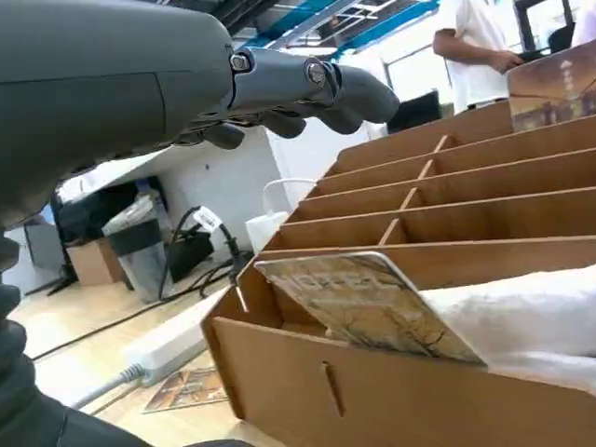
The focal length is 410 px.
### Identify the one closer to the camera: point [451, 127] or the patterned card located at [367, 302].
Going with the patterned card located at [367, 302].

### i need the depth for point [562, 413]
Looks like 105 mm.

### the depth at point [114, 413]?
Somewhere near 294 mm.

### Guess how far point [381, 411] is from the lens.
Estimated at 152 mm.

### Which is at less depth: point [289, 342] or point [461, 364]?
Point [461, 364] is closest.

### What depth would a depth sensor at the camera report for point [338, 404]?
Estimated at 167 mm.

